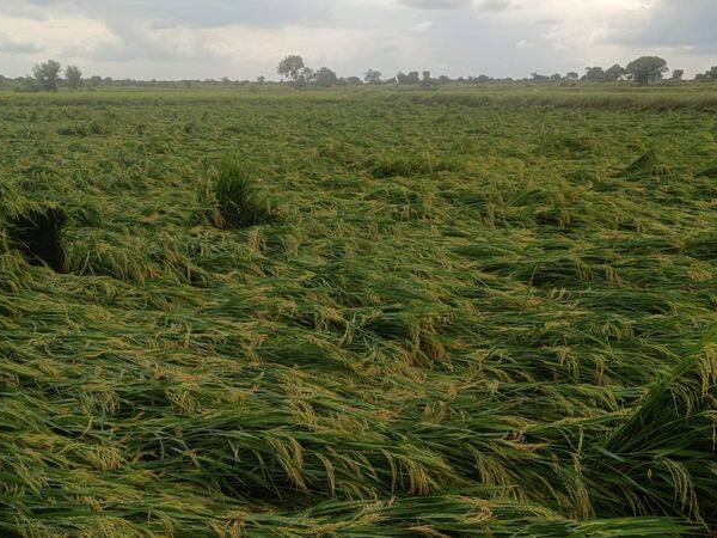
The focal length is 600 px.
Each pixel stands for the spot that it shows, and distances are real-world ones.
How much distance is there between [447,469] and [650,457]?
3.05 ft

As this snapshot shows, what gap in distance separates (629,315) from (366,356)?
2.16 m

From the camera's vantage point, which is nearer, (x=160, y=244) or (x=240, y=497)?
(x=240, y=497)

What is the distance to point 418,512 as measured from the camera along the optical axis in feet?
8.28

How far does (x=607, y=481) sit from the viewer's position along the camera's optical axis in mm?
2732

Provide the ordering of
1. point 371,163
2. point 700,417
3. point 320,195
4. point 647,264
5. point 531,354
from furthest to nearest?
point 371,163, point 320,195, point 647,264, point 531,354, point 700,417

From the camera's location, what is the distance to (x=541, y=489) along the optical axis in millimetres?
2785

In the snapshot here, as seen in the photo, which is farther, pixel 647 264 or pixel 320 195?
pixel 320 195

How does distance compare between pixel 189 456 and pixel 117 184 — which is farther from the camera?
pixel 117 184

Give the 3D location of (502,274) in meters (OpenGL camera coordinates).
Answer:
(1.43, -0.05, -5.87)

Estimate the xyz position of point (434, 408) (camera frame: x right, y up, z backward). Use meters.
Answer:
(0.43, -0.79, -3.37)

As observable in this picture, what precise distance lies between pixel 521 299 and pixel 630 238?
2.32 m

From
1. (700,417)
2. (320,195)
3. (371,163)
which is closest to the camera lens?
(700,417)

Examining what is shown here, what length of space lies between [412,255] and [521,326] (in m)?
1.93

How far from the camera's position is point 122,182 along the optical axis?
10068mm

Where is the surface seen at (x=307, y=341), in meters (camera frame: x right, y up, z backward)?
(-0.35, -0.50, -4.11)

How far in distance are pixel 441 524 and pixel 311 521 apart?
1.74 ft

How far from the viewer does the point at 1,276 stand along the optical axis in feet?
16.4

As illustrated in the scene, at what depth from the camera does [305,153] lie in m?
14.0

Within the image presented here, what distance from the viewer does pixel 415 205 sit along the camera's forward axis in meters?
8.50

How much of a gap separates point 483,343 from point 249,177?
15.3ft

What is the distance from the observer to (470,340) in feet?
14.6

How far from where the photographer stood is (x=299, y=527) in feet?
8.00
